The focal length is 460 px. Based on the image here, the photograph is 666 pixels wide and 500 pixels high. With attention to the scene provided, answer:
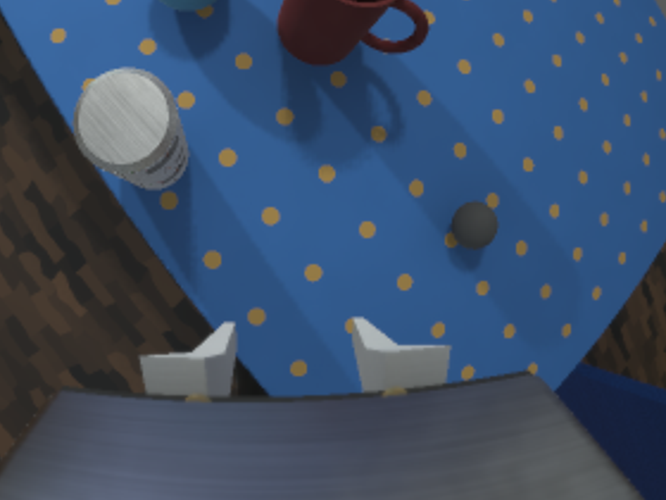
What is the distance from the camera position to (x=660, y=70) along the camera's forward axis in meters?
0.471

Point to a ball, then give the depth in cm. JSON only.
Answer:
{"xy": [474, 225], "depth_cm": 35.6}

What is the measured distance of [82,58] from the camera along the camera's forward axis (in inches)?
11.84

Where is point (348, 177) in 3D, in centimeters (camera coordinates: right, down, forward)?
(1.3, -5.7, 36.4)

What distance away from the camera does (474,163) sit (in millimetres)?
394

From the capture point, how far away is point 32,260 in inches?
39.81

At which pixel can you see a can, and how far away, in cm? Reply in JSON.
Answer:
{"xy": [132, 129], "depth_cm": 19.6}

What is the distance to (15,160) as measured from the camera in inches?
38.52

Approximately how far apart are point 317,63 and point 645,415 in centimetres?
119.4

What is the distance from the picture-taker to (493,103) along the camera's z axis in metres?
0.397

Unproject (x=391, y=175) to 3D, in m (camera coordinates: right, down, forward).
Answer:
(0.048, -0.061, 0.374)

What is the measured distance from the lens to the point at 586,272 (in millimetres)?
440

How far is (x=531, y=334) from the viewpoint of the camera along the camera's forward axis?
1.391 feet
